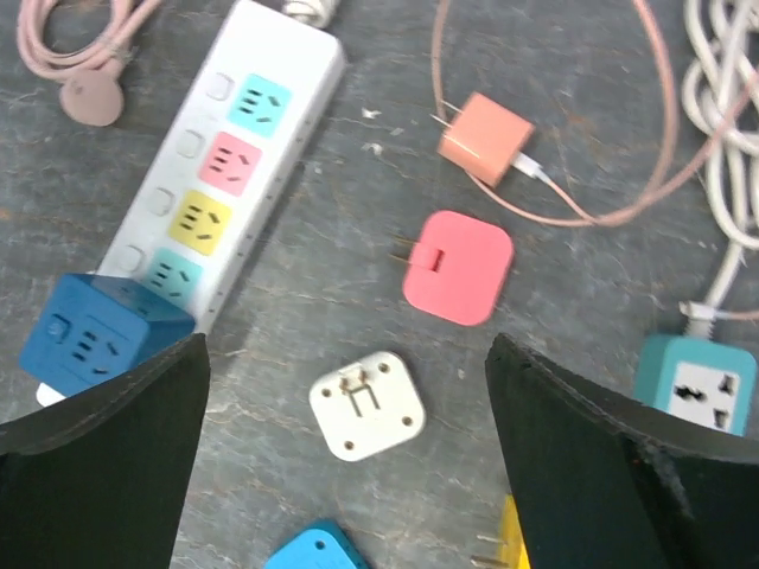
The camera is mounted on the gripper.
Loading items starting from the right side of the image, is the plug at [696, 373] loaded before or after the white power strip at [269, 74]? before
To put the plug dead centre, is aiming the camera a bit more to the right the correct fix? yes
